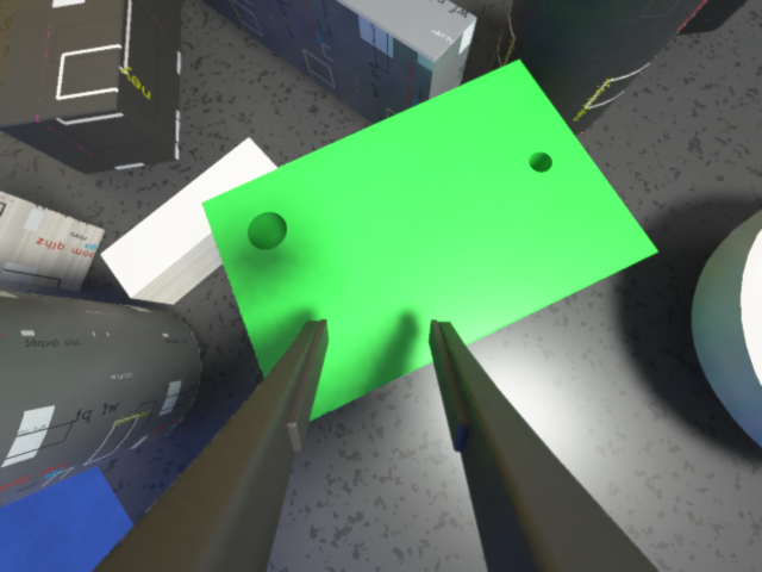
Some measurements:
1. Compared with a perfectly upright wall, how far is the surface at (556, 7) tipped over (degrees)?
about 0 deg
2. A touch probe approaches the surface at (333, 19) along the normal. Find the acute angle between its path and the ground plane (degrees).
about 0 deg
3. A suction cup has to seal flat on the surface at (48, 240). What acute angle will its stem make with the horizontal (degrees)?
about 0 deg
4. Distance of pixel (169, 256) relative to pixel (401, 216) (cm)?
about 11.9 centimeters
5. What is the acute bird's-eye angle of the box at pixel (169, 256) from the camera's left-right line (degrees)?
about 42 deg
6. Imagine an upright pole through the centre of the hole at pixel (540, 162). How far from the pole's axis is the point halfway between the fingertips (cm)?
about 9.4 centimeters
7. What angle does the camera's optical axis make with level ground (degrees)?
about 79 deg
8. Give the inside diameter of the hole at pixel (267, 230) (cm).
about 1.7 centimeters
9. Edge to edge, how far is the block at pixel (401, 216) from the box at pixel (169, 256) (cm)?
about 0.5 centimeters
